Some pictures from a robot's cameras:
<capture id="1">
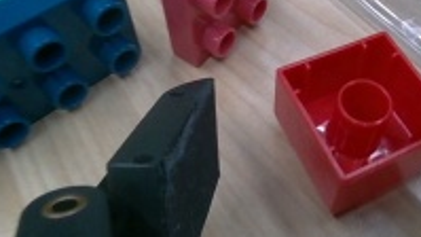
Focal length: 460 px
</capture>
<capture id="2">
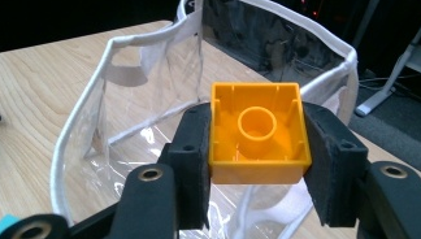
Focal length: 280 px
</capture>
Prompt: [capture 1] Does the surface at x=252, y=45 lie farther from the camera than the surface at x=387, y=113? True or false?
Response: true

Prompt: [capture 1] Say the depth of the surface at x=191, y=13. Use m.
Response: 0.119

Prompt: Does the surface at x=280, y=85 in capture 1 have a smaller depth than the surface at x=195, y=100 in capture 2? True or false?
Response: true

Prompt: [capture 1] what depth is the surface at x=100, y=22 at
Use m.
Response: 0.119

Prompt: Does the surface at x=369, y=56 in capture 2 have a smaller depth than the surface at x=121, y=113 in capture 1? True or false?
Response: false

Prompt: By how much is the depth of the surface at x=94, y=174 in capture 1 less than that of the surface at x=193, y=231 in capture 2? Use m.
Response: 0.185

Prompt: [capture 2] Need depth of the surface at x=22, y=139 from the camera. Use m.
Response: 0.379

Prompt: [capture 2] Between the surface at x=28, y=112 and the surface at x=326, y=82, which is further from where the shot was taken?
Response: surface at x=28, y=112

